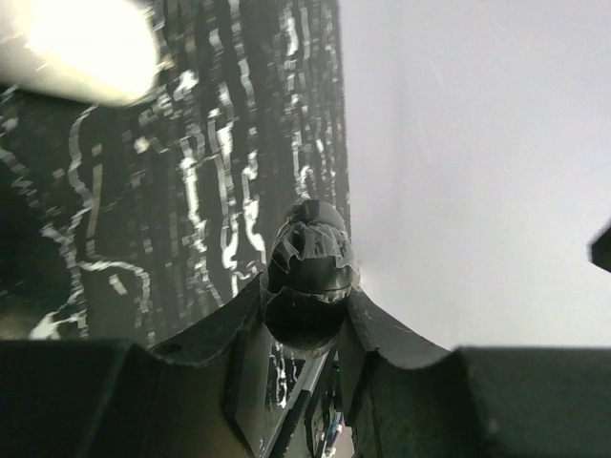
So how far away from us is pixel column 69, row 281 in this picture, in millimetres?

137 millimetres

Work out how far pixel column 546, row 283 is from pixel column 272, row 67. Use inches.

26.1 inches

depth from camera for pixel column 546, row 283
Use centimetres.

70.2 centimetres

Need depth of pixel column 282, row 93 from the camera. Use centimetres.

34.6 centimetres

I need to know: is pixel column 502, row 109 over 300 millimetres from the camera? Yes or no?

yes

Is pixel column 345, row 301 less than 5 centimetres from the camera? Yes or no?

no

